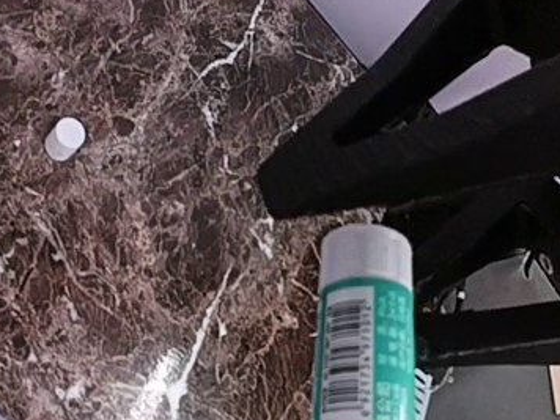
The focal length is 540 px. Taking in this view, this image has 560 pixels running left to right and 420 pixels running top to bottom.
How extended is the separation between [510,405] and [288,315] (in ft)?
1.20

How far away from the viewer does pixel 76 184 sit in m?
0.32

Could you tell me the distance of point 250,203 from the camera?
41.7cm

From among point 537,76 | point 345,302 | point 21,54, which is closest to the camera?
point 537,76

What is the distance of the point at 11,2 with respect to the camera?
0.32 m

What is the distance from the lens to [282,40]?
0.51 m

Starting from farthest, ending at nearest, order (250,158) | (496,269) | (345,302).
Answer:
1. (496,269)
2. (250,158)
3. (345,302)

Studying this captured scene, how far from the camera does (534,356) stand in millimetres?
106

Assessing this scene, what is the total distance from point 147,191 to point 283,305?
0.14 meters

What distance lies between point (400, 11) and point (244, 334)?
1.442 feet

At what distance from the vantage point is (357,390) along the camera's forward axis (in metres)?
0.09

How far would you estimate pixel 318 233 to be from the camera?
45.9 cm

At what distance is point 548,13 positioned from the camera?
0.290 feet

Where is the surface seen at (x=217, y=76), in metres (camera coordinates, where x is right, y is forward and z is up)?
(-0.052, 0.432, 0.109)

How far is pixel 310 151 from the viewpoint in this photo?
3.70 inches

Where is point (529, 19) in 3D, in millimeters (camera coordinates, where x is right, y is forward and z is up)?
(49, 95, 38)

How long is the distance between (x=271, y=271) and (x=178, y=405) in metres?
0.13

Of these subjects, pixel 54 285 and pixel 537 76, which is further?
pixel 54 285

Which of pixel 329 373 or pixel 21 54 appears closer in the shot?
pixel 329 373

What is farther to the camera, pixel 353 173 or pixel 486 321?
pixel 486 321

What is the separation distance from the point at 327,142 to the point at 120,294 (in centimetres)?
25.8

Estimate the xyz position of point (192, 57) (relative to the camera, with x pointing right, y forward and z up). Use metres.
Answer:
(-0.072, 0.420, 0.122)

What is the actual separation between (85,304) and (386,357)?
25.2 cm
